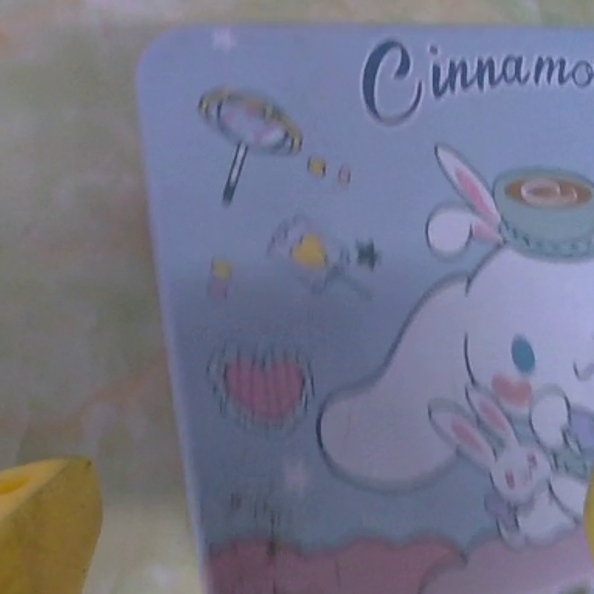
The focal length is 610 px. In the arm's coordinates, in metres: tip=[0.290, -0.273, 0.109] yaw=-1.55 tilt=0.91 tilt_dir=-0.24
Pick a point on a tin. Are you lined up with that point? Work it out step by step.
Tin: pixel (459, 276)
Going straight down, the gripper lands at: (308, 456)
Gap right in the image: about 0.033 m
Gap up in the image: about 0.038 m
Image right, in the arm's axes = (cos(yaw), sin(yaw)) = (cos(-1.55), sin(-1.55)) = (0.021, -1.000)
Image up, in the arm's axes = (-sin(yaw), cos(yaw)) = (1.000, 0.021)
Move = gap right * image right + gap up * image up = 0.033 * (0.021, -1.000) + 0.038 * (1.000, 0.021) = (0.039, -0.032) m
Target = tip + move = (0.290, -0.273) + (0.039, -0.032) = (0.329, -0.305) m
Length of the move = sqrt(0.039^2 + (-0.032)^2) = 0.050 m
Lined up (within 0.02 m)? 0.050 >= 0.02, so no
